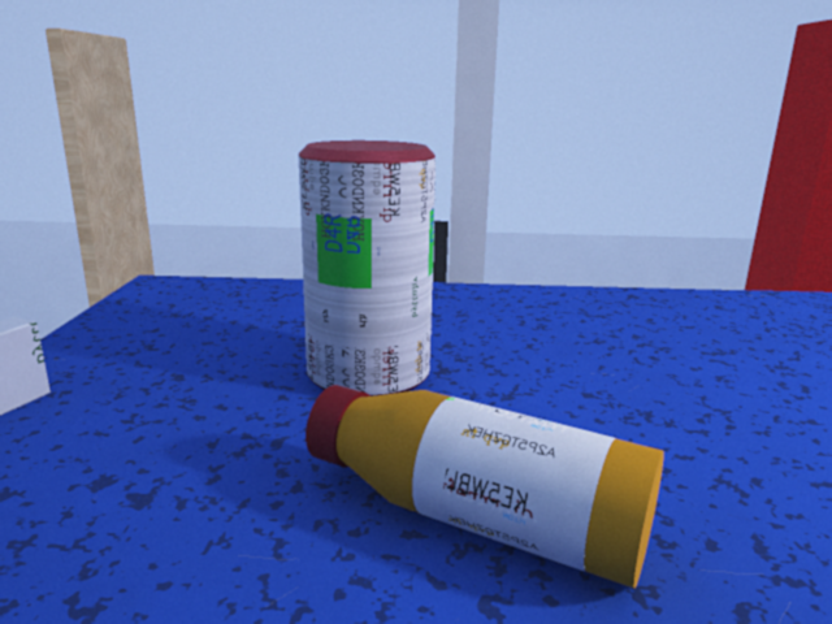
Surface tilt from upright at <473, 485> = 18 degrees
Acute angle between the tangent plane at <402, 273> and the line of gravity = 0 degrees
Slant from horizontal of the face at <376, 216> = 90 degrees
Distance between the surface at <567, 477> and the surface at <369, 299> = 0.137 m
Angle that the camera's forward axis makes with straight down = 70 degrees
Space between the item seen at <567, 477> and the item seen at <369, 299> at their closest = 0.044 m
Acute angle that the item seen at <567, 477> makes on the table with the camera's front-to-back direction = 62 degrees
